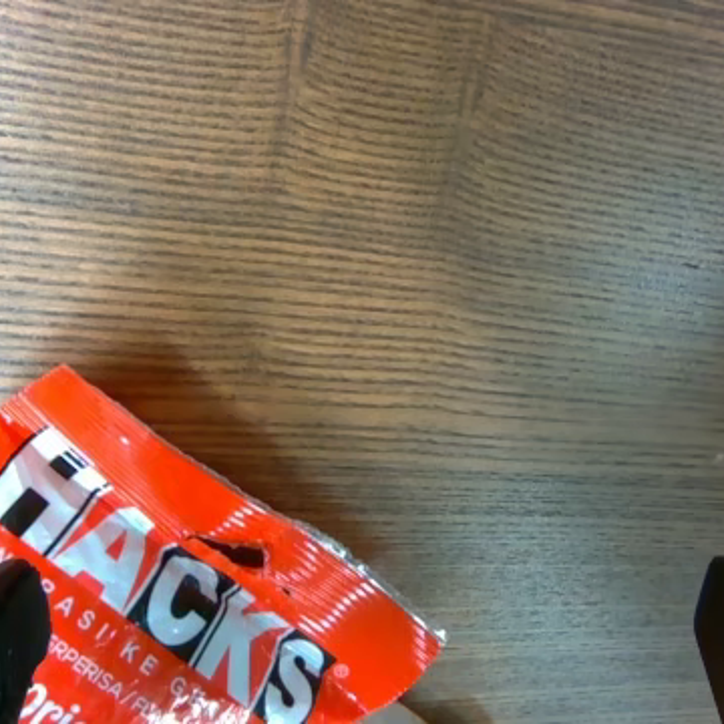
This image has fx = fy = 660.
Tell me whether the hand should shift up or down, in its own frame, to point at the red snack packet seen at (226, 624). In the end effector's frame, pointing straight at the red snack packet seen at (226, 624) requires the gripper to move down.
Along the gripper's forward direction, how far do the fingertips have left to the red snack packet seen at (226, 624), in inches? About 1.2 in.
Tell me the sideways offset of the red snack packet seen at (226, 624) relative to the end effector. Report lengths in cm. Roughly 3.0 cm to the left for the red snack packet seen at (226, 624).
